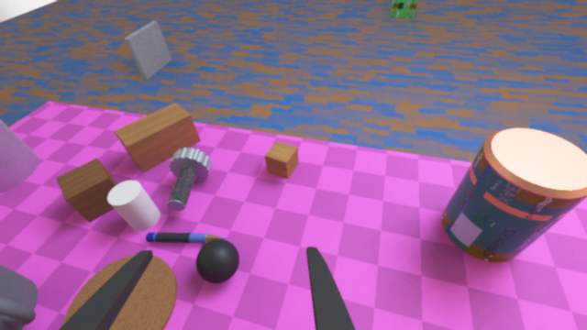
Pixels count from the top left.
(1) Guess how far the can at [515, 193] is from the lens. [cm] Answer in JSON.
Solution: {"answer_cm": 20.3}
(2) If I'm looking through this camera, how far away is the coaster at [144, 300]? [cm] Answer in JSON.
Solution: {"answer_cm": 25.6}
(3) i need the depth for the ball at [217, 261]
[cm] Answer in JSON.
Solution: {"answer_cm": 24.4}
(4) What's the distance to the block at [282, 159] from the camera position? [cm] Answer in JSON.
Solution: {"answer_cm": 33.5}
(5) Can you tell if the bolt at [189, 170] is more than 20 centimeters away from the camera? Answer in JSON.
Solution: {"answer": true}
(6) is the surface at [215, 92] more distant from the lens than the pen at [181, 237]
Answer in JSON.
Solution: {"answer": true}
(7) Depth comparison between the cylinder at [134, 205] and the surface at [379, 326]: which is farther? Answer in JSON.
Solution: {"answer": "cylinder at [134, 205]"}
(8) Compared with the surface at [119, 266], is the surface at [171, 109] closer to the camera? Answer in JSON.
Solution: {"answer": false}
